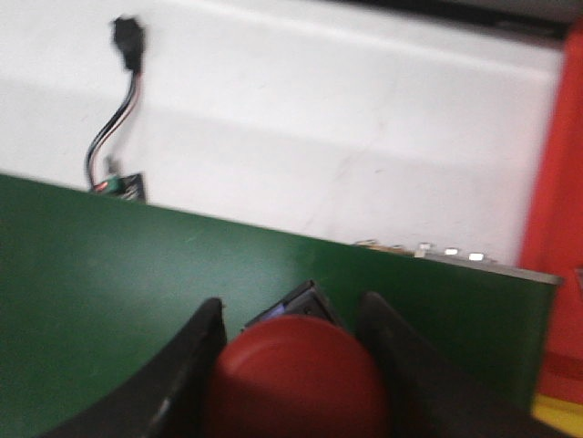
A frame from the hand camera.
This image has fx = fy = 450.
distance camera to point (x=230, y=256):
25.2 cm
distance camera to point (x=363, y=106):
33.0 cm
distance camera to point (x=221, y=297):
25.0 cm
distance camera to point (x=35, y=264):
26.1 cm
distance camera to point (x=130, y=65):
34.1 cm
